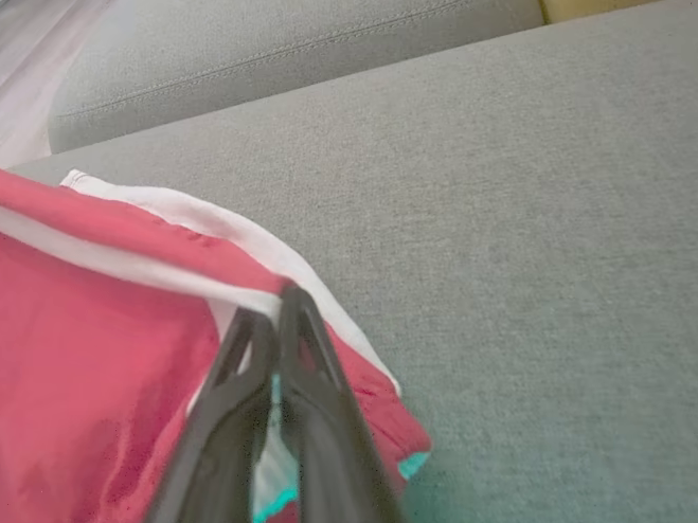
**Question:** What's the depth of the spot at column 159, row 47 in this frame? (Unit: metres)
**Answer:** 0.556 m

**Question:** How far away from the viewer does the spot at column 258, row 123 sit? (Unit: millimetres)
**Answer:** 334 mm

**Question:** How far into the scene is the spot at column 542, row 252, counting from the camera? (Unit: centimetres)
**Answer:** 20.6 cm

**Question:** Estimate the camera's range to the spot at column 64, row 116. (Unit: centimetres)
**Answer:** 56.3 cm

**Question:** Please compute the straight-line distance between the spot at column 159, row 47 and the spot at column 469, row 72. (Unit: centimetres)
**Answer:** 39.1 cm

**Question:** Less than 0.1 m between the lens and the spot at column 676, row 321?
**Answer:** no

